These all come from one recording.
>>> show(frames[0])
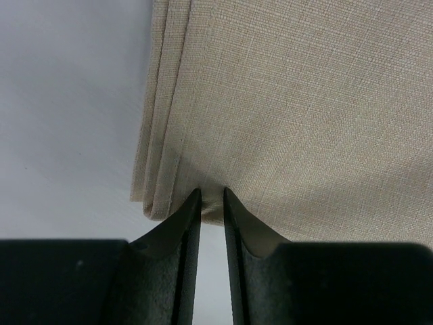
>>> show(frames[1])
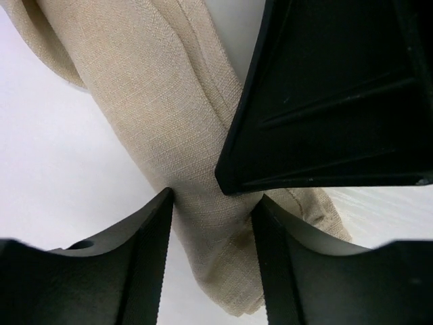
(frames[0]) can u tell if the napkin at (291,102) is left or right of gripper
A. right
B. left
A. right
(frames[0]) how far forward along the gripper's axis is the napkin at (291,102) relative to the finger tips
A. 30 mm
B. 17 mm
B. 17 mm
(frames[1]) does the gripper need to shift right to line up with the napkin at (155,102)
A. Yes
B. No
B. No
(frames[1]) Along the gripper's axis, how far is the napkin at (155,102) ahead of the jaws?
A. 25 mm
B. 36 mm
B. 36 mm
